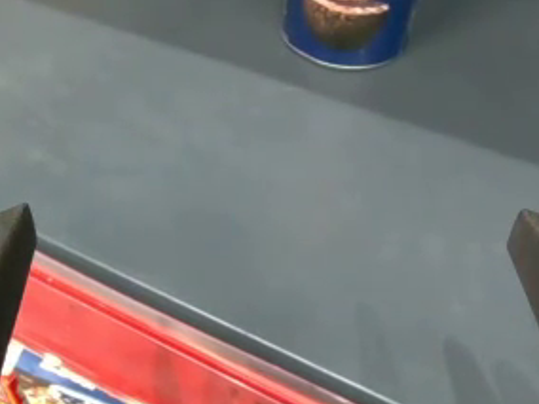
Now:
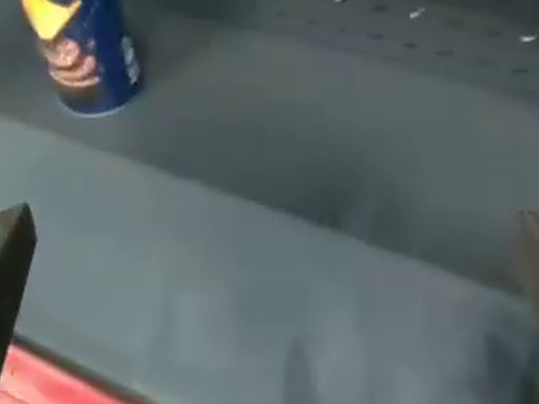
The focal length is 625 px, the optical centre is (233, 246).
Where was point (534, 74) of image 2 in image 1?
out of view
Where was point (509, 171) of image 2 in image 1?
out of view
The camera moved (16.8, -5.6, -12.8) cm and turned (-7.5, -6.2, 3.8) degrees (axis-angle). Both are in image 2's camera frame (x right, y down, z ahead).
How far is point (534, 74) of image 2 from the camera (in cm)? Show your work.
Match in image 1: out of view, so can't triangulate
Depth ≈ 39.6 cm
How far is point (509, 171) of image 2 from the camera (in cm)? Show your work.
Match in image 1: out of view, so can't triangulate
Depth ≈ 37.7 cm
